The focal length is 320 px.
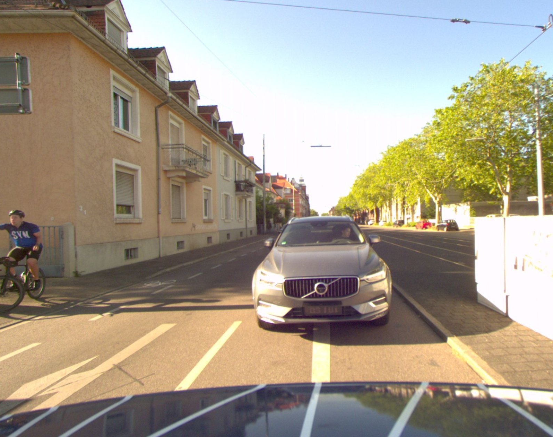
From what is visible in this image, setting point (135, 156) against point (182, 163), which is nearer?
point (135, 156)

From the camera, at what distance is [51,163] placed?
10.2m

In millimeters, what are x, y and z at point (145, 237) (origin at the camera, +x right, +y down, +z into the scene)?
(-5243, 793, 13804)

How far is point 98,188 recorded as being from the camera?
11.3m

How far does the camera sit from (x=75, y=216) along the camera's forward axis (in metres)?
10.3

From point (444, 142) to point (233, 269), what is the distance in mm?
22318

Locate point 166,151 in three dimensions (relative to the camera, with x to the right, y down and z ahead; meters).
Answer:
(-5.00, -3.15, 15.82)

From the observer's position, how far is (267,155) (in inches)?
1504

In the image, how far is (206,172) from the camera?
18.1 m

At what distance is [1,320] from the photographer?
6.46 meters

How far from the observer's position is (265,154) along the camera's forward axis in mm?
39416

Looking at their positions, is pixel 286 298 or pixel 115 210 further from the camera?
pixel 115 210

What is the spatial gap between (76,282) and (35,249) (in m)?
2.95

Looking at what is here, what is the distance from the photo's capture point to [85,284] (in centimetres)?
977

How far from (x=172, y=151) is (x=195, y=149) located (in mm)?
2558

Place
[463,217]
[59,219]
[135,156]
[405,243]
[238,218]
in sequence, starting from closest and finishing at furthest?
[59,219]
[135,156]
[405,243]
[238,218]
[463,217]

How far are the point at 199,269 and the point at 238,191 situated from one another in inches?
641

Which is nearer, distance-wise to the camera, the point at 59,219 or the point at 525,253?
the point at 525,253

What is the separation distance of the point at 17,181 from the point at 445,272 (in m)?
12.6

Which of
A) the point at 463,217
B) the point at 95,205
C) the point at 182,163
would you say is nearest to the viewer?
the point at 95,205

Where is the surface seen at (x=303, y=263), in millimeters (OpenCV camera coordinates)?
(436, 679, 4703)

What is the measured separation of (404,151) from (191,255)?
120 feet

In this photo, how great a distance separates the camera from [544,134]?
27092 mm
